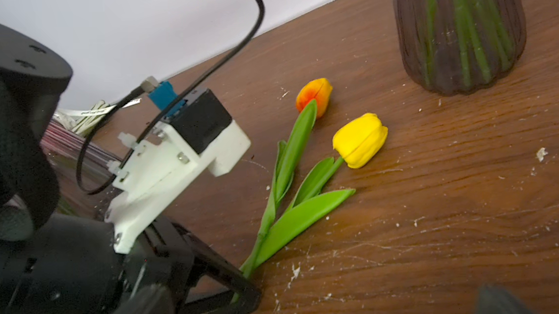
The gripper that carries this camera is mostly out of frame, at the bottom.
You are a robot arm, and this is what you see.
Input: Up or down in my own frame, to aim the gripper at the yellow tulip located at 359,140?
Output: down
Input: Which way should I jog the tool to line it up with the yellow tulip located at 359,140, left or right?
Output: right
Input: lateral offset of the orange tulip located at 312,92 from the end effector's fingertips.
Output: 0.4 centimeters right
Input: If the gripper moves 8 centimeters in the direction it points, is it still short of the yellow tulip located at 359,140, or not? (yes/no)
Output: yes
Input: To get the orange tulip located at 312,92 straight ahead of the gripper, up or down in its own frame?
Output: down
